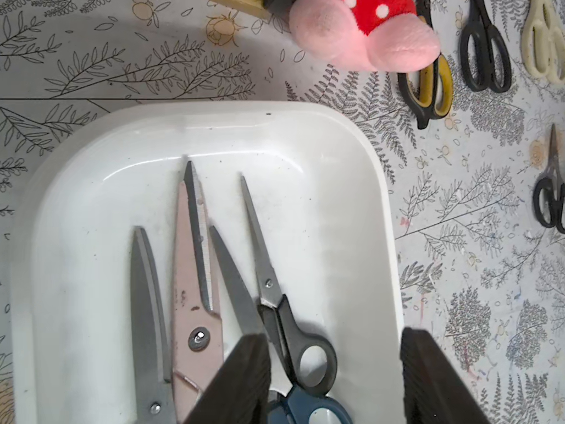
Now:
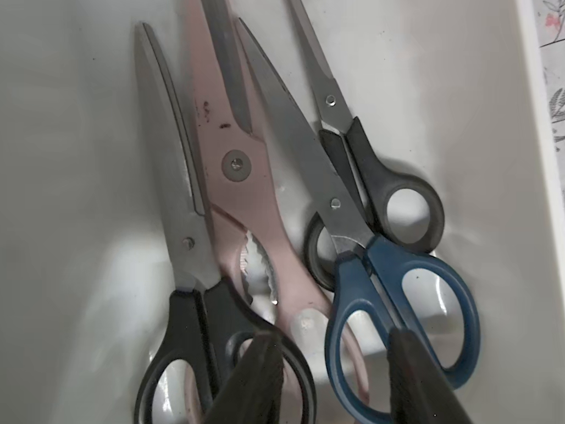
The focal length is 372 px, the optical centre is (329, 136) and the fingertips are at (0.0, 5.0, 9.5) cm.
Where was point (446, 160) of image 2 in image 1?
[340, 322]
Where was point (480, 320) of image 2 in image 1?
out of view
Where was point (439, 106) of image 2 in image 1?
[338, 284]
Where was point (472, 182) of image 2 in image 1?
[357, 341]
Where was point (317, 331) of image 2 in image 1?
out of view
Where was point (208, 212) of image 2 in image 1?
[172, 379]
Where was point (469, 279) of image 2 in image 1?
[351, 412]
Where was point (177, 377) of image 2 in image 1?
out of view
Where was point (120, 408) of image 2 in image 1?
out of view
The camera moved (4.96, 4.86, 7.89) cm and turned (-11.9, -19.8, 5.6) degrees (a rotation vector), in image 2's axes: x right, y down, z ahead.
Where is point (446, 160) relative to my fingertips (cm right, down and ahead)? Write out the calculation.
Same point in image 1: (340, 322)
Lens distortion: small, but non-square pixels can throw off triangulation
Depth ≈ 16.5 cm
Right of the camera = (x − centre x) × depth / focal length = (446 − 329) × 16.5 / 372 = 5.2 cm
Down from the camera = (y − centre y) × depth / focal length = (160 − 136) × 16.5 / 372 = 1.1 cm
From the fingertips = (right, down, depth) − fingertips = (5.2, 1.1, 16.5) − (0.0, 5.0, 9.5) = (5.2, -3.9, 7.0) cm
Between the fingers? no
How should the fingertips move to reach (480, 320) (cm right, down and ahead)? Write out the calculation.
Same point in image 1: out of view, so can't triangulate
Depth ≈ 16.1 cm
Right of the camera ≈ 6.5 cm
Down from the camera ≈ 7.5 cm
From the fingertips = (right, down, depth) − fingertips = (6.5, 7.5, 16.1) − (0.0, 5.0, 9.5) = (6.5, 2.5, 6.6) cm
Between the fingers? no
